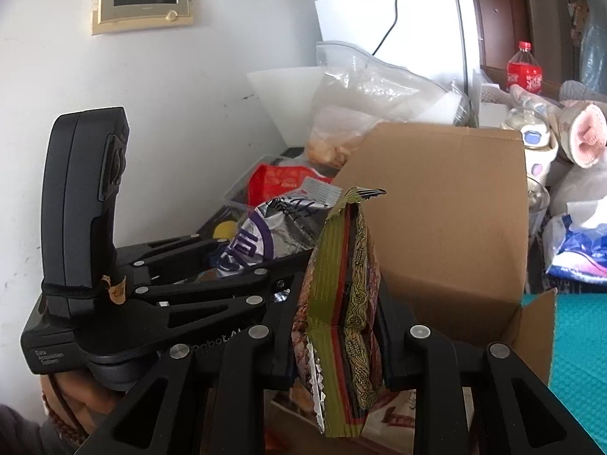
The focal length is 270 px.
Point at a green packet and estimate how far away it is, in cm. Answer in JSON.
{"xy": [336, 347], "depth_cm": 7.3}
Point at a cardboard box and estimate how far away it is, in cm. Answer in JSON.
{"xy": [449, 225], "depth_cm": 23.2}
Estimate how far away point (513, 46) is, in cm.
238.8
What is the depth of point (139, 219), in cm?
39.8
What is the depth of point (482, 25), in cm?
245.0
